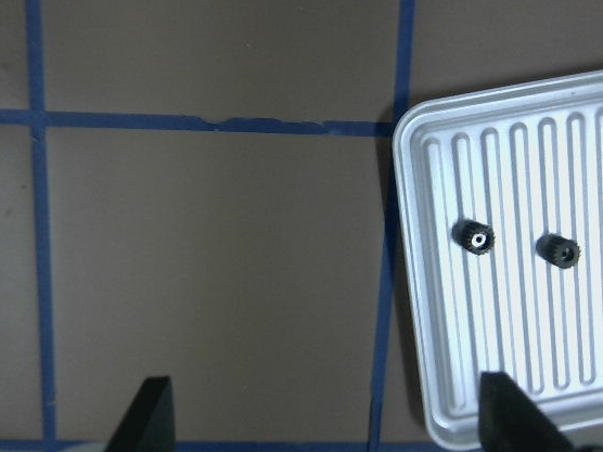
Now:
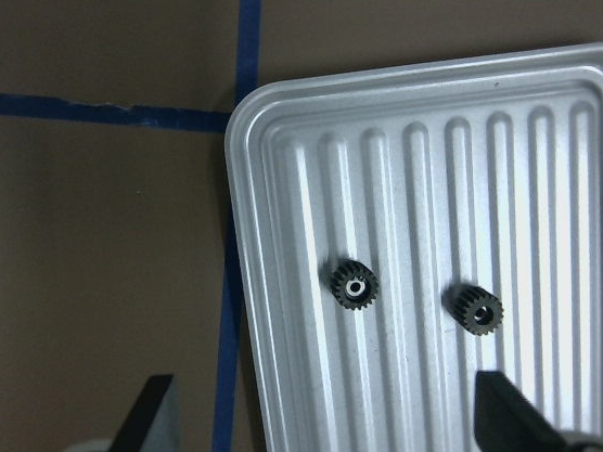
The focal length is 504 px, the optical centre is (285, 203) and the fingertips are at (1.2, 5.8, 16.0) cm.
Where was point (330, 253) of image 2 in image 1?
[459, 216]
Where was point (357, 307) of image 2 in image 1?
[481, 253]
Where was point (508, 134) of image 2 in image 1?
[581, 128]
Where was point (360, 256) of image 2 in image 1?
[480, 218]
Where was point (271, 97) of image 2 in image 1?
[422, 111]
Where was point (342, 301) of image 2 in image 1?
[470, 250]
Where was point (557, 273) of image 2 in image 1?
out of view
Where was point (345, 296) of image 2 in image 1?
[472, 246]
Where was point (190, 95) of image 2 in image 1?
[362, 112]
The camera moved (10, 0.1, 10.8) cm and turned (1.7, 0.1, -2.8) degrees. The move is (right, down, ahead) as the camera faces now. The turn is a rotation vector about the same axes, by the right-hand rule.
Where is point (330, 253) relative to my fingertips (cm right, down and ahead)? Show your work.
Same point in image 1: (459, 216)
Lens distortion: small
Without the rotation = (459, 216) rotated by (-1.7, -0.1, 2.8) degrees = (457, 239)
Shift in x = 457 − 330 = 127 px
Pixels from centre = 457 − 285 = 172 px
Depth = (focal length × move right − pixels from centre × move ahead) ÷ shift = (504 × 10 − 172 × 10.8) ÷ 127 = (5040 − 1857.6) ÷ 127 = 3182.4 ÷ 127 = 25.1 cm
Right of the camera = (x − centre x) × depth ÷ focal length = (330 − 285) × 25.1 ÷ 504 = 2.2 cm
Down from the camera = (y − centre y) × depth ÷ focal length = (253 − 203) × 25.1 ÷ 504 = 2.5 cm
Offset = (right, down, depth) − fingertips = (2.2, 2.5, 25.1) − (1.2, 5.8, 16.0) = (1.0, -3.3, 9.1) cm
Would closing now pinch that exact spot? no
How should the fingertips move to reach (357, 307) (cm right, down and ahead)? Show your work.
Same point in image 1: (481, 253)
Lens distortion: small
Without the rotation = (481, 253) rotated by (-1.7, -0.1, 2.8) degrees = (478, 278)
Shift in x = 478 − 357 = 121 px
Pixels from centre = 478 − 285 = 193 px
Depth = (focal length × move right − pixels from centre × move ahead) ÷ shift = (504 × 10 − 193 × 10.8) ÷ 121 = (5040 − 2084.4) ÷ 121 = 2955.6 ÷ 121 = 24.4 cm
Right of the camera = (x − centre x) × depth ÷ focal length = (357 − 285) × 24.4 ÷ 504 = 3.5 cm
Down from the camera = (y − centre y) × depth ÷ focal length = (307 − 203) × 24.4 ÷ 504 = 5.0 cm
Offset = (right, down, depth) − fingertips = (3.5, 5.0, 24.4) − (1.2, 5.8, 16.0) = (2.3, -0.8, 8.4) cm
Would closing now pinch that exact spot? no
